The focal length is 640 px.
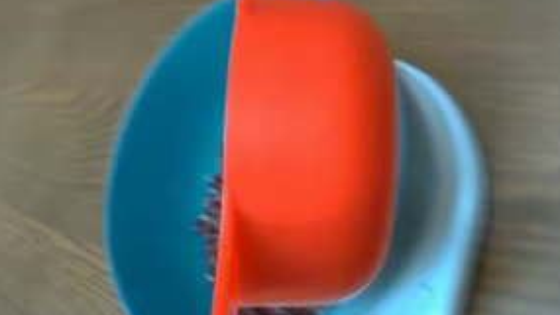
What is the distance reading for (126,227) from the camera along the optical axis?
0.320 meters

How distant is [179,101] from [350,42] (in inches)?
9.03

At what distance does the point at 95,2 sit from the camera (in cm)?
58.8

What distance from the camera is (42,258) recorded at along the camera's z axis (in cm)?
53.2

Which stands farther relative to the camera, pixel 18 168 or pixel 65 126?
pixel 18 168

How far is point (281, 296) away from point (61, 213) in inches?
18.09

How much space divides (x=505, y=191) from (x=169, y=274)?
0.544 ft

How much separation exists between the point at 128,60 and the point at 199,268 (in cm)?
25.5

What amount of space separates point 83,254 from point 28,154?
152 millimetres

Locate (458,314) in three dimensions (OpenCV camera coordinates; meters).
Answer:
(0.078, 0.068, 0.285)

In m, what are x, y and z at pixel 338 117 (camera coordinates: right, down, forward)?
(0.009, -0.007, 0.104)

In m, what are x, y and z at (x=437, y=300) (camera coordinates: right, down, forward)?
(0.068, 0.062, 0.285)

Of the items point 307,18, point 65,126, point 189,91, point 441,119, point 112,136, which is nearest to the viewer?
point 307,18

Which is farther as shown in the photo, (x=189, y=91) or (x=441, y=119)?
(x=189, y=91)

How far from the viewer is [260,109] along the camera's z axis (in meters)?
0.103

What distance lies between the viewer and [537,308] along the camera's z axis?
0.921 feet

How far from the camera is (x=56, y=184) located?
0.549 m

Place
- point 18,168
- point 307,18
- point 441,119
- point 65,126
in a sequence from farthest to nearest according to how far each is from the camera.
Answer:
1. point 18,168
2. point 65,126
3. point 441,119
4. point 307,18

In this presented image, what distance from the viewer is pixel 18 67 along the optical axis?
658 millimetres

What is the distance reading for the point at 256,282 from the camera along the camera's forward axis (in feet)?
0.358

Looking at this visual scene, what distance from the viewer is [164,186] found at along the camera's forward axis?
339 millimetres

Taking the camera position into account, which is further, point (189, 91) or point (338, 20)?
point (189, 91)

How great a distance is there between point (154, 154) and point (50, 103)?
0.304 meters
